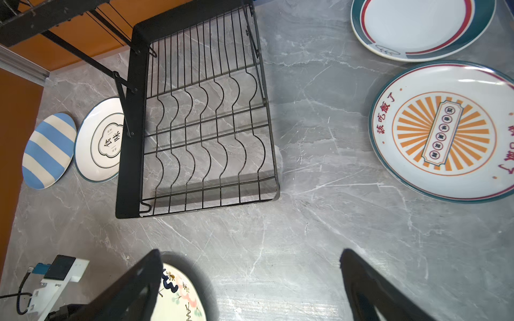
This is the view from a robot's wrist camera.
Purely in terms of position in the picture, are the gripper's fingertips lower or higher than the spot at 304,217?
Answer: Lower.
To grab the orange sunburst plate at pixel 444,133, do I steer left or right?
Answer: Right.
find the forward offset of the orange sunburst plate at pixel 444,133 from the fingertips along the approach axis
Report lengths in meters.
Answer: Approximately 0.201 meters.
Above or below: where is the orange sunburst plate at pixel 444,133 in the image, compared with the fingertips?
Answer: Above.
